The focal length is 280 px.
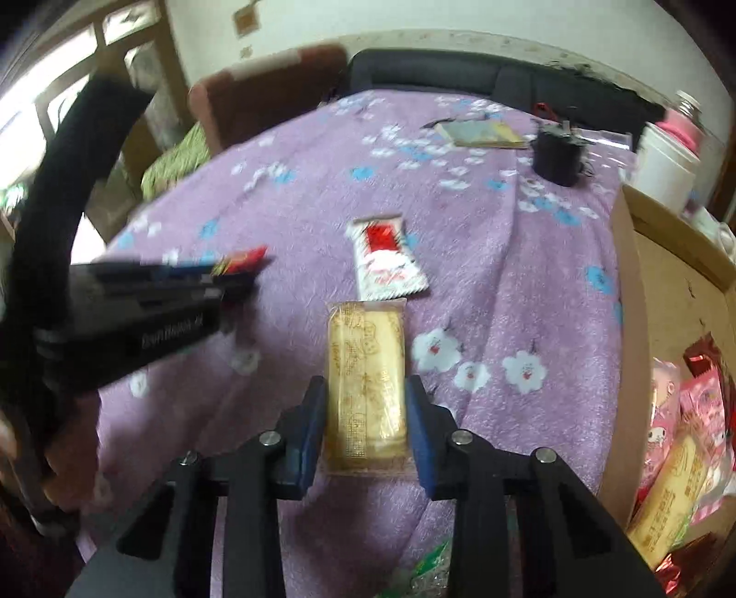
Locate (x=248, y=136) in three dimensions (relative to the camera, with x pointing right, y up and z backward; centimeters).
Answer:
(-55.3, 81.6, -106.8)

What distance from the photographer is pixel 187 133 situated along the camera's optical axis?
221.3 centimetres

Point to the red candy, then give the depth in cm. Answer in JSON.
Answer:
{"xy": [242, 263], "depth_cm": 17.8}

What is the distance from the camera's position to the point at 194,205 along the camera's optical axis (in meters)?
0.272

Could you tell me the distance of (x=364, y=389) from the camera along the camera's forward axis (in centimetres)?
11.8

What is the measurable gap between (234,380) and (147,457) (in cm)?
8.1

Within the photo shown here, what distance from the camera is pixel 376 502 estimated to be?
0.329ft

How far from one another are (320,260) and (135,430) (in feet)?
0.573

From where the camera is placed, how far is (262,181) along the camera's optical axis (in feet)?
0.897

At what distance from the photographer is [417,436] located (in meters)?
0.088

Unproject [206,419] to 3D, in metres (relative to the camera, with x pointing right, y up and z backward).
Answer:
(-0.087, -0.061, -0.130)

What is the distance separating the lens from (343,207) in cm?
22.4

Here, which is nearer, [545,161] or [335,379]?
[335,379]

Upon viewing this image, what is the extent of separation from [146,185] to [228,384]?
2535 millimetres

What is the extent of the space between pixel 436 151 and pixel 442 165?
0.137 ft

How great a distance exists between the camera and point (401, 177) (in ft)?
0.799

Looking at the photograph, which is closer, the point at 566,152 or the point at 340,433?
the point at 340,433

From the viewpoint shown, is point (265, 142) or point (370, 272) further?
point (265, 142)
